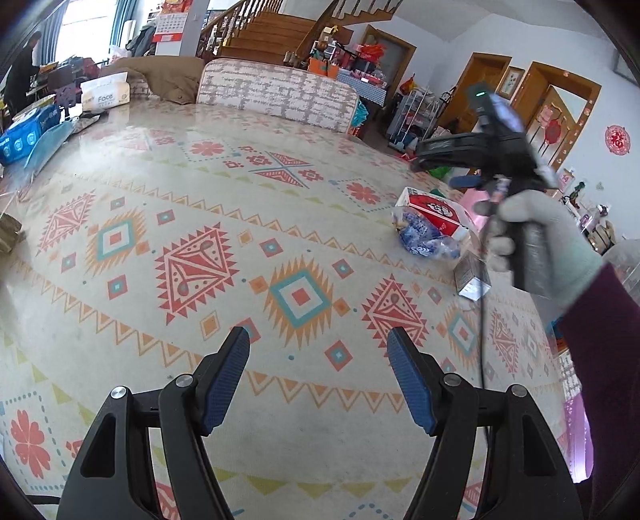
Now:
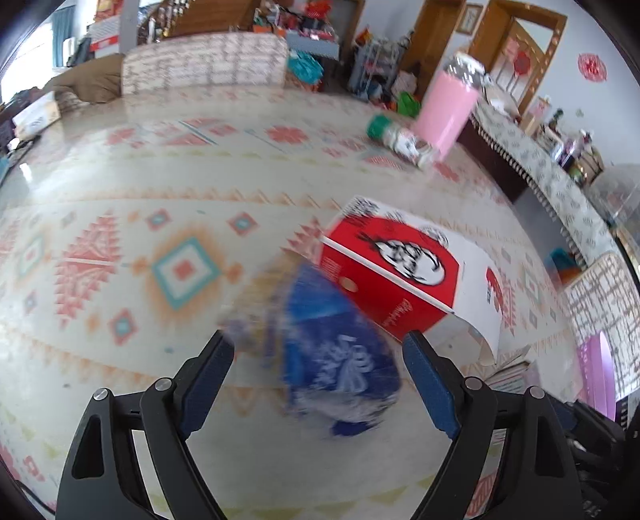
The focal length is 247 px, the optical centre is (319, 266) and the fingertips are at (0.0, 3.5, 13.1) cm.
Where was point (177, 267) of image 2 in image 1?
[295, 293]
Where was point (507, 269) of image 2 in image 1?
[514, 330]
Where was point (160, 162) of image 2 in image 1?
[259, 191]
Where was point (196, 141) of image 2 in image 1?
[288, 179]
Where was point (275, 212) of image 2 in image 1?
[365, 264]
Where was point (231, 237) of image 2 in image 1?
[336, 277]
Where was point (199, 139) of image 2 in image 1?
[291, 178]
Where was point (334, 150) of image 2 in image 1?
[399, 216]
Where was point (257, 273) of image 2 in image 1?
[357, 309]
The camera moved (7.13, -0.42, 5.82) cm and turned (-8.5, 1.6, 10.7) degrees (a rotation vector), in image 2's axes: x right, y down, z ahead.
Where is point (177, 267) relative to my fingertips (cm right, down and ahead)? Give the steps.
Match in image 1: (295, 293)
Lens distortion: too large to triangulate
Estimated depth ≈ 14.6 cm
Right of the camera ≈ -9.5 cm
Down from the camera ≈ 0.1 cm
From the fingertips = (right, down, depth) - fingertips = (-9.5, 0.1, 14.6) - (0.0, 3.5, 13.1) = (-9.5, -3.4, 1.5) cm
Would closing now pinch that exact spot? no
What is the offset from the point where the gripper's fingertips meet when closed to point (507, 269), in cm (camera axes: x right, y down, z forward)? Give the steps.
Match in image 1: (514, 330)
Lens distortion: too large to triangulate
Estimated depth ≈ 23.2 cm
Right of the camera ≈ 22.5 cm
Down from the camera ≈ 0.4 cm
From the fingertips = (right, down, depth) - fingertips = (22.5, 0.4, 23.2) - (0.0, 3.5, 13.1) = (22.5, -3.1, 10.1) cm
Would closing now pinch that exact spot? no
